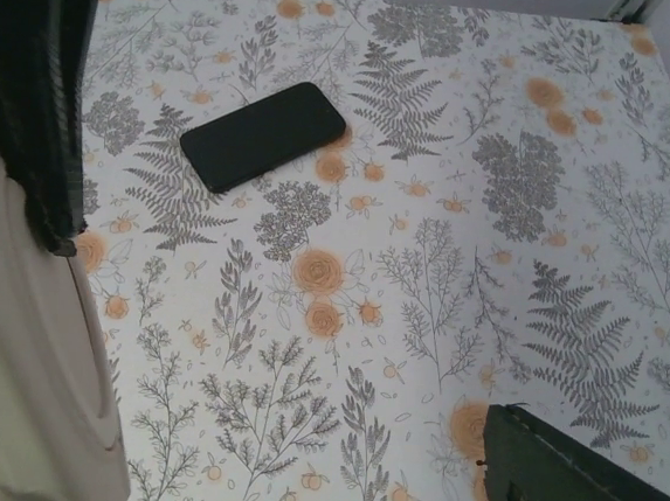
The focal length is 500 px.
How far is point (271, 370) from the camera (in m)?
0.380
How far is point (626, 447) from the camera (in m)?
0.374
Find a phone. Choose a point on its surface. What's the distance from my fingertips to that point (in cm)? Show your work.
Where the fingertips would meet: pixel (295, 441), depth ≈ 9.5 cm
Phone: pixel (291, 123), depth ≈ 47.3 cm
Ahead = object depth − fingertip depth = 47.3 − 9.5 = 37.8 cm
Right of the fingertips ≈ 0.4 cm
Down from the fingertips ≈ -16.5 cm
Straight-line distance = √(ahead² + right² + down²) = √(37.8² + 0.4² + (-16.5)²) = 41.2 cm
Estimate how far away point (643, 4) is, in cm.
60.2
